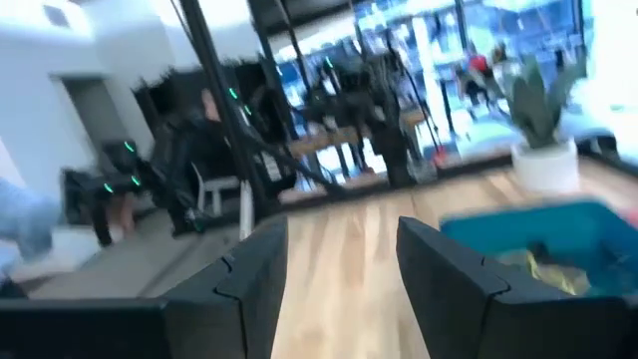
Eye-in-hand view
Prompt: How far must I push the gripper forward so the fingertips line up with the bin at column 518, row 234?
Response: I'd say 276 mm.

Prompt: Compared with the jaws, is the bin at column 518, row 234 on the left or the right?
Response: The bin at column 518, row 234? right.

